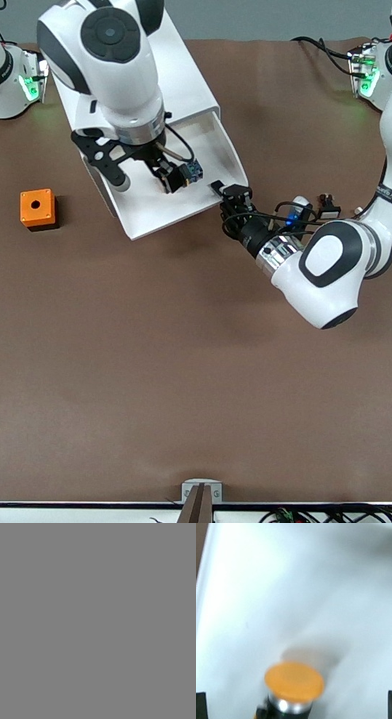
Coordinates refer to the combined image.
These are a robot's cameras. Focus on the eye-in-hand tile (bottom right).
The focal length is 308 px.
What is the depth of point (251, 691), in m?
0.235
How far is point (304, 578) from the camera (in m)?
0.211
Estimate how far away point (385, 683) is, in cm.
22.9
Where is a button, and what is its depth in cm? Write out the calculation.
Position in the image: (290, 690)
Edges: (265, 674), (323, 690)
Span in the image = sqrt((323 - 265)^2 + (690 - 674)^2) = 60 px
Real span: about 4.2 cm
Depth = focal length * real span / span in the image = 308 * 4.2 / 60 = 21.6 cm
